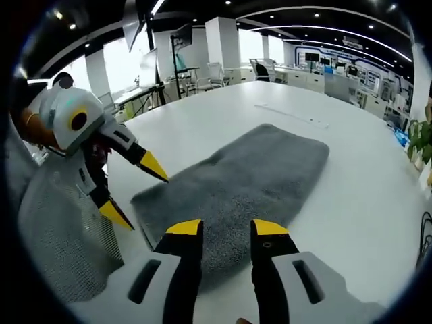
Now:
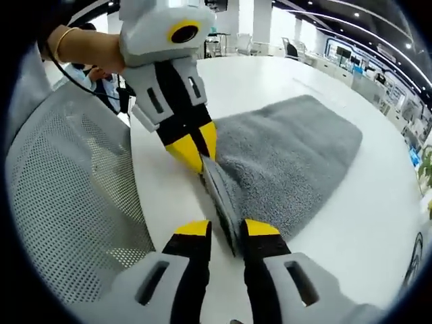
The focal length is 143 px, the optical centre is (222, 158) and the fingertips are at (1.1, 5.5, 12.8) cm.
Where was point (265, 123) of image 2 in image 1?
[212, 172]
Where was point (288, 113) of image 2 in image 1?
[237, 154]
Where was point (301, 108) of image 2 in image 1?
[253, 143]
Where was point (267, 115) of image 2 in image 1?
[215, 162]
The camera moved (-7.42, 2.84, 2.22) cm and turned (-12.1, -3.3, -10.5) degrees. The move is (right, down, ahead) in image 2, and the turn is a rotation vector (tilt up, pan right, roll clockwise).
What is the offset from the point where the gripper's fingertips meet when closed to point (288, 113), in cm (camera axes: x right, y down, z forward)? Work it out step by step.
In image 1: (237, 154)
Lens distortion: too large to triangulate
Depth by eye: about 24.1 cm
Right of the camera: about 12.5 cm
Down from the camera: about -8.5 cm
Offset = (right, down, depth) - fingertips = (12.5, -8.5, 24.1) - (1.1, 5.5, 12.8) = (11.4, -14.0, 11.3) cm
Would closing now pinch that exact spot? no
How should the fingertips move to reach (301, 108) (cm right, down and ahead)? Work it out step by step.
In image 1: (253, 143)
Lens distortion: too large to triangulate
Depth by eye: about 25.6 cm
Right of the camera: about 16.6 cm
Down from the camera: about -10.5 cm
Offset = (right, down, depth) - fingertips = (16.6, -10.5, 25.6) - (1.1, 5.5, 12.8) = (15.5, -16.0, 12.8) cm
Would closing now pinch that exact spot? no
